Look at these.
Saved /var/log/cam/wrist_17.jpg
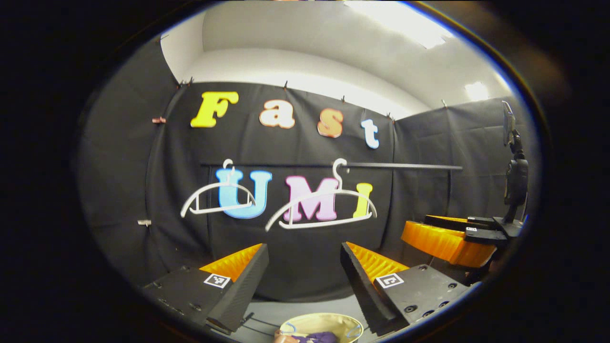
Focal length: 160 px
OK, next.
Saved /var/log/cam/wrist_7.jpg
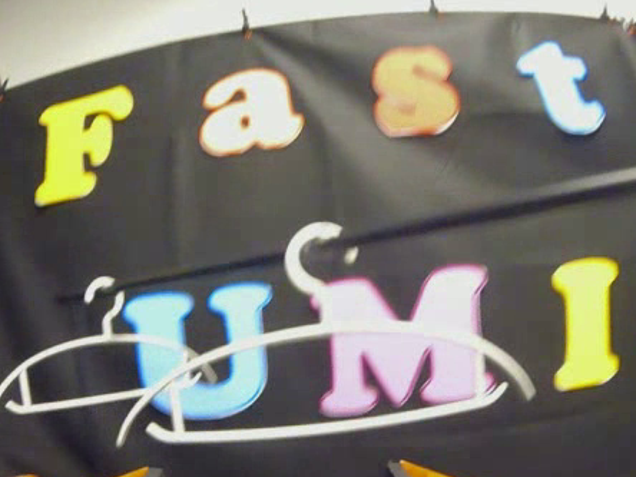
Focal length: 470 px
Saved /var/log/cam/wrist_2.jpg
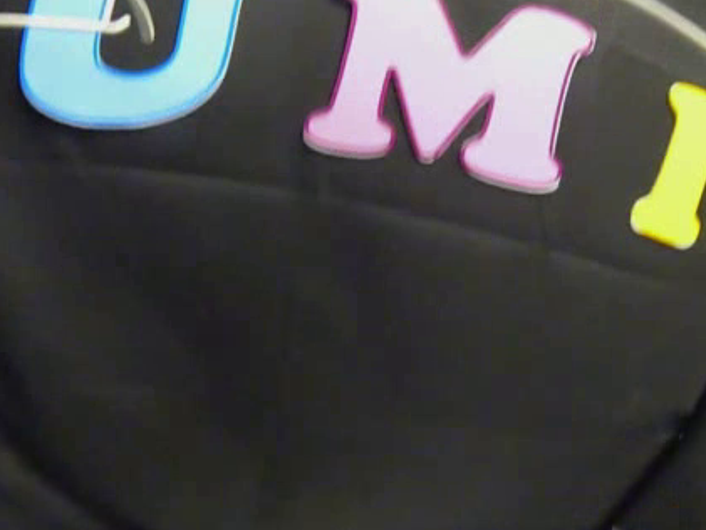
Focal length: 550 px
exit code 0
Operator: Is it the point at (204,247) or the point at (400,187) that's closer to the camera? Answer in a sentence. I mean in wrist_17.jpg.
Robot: For the point at (204,247) versus the point at (400,187), closer to the camera is the point at (204,247).
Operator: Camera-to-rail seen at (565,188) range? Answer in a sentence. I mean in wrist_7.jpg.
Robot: The depth at the rail seen at (565,188) is 909 mm.
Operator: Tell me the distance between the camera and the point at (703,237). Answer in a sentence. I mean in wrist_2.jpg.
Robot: The point at (703,237) has a depth from the camera of 647 mm.
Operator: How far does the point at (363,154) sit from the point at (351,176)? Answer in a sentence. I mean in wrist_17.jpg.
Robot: distance from the point at (351,176) to the point at (363,154) is roughly 223 mm
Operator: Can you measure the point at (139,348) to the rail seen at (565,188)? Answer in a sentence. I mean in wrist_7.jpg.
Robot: The segment joining the point at (139,348) and the rail seen at (565,188) has a length of 1013 mm.
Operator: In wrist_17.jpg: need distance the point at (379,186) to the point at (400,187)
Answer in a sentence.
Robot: Taking depth into account, the point at (379,186) and the point at (400,187) are 203 mm apart.
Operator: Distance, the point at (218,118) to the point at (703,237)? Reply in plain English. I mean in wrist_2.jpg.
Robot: Straight-line distance, the point at (218,118) to the point at (703,237): 655 mm.
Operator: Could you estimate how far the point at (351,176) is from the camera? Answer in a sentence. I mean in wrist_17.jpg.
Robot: Seen from the camera, the point at (351,176) lies at a depth of 1032 mm.
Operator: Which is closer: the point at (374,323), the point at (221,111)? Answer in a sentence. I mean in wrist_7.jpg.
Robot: From the camera's viewpoint, the closer of the point at (374,323) and the point at (221,111) is the point at (374,323).
